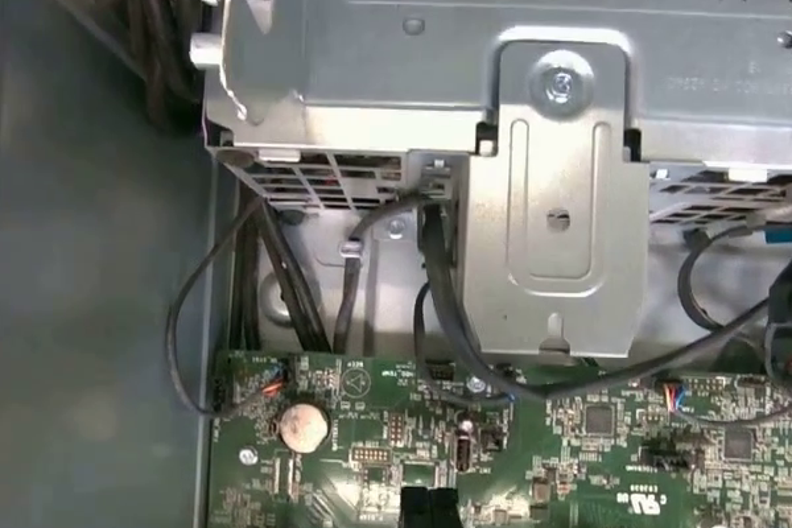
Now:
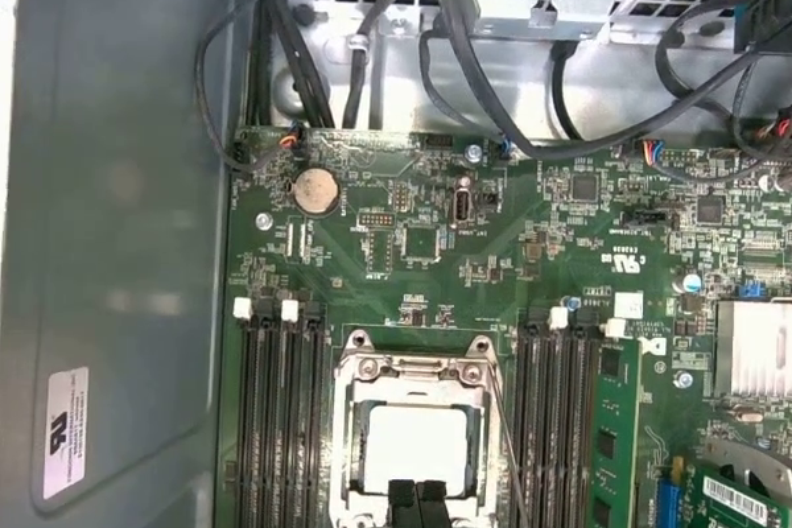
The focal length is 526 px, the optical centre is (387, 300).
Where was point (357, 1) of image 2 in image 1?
[349, 209]
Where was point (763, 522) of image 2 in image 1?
out of view
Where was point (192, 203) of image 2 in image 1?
[164, 479]
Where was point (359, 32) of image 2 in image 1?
[352, 238]
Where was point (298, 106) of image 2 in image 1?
[286, 316]
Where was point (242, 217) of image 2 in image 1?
[224, 449]
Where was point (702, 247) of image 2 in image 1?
[730, 486]
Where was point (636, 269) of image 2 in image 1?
[656, 510]
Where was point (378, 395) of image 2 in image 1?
out of view
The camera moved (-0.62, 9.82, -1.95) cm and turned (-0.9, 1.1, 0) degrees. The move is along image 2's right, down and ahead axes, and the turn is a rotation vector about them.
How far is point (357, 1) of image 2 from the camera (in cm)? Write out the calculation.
In image 1: (349, 209)
Lens distortion: small
With the camera's turn undone = (349, 209) rotated by (0.9, -1.1, 0) degrees = (339, 200)
Disparity in y = 200 − 1 = 199 px
Pixels from centre = 200 − 300 = -100 px
Depth = (focal length × move down − pixels from centre × move ahead) / disparity = (526 × 9.82 − (-100) × (-1.95)) / 199 = (5165.32 − 195) / 199 = 4970.32 / 199 = 25.0 cm
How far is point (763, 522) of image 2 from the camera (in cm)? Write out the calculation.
In image 1: out of view, so can't triangulate
Depth ≈ 17.7 cm
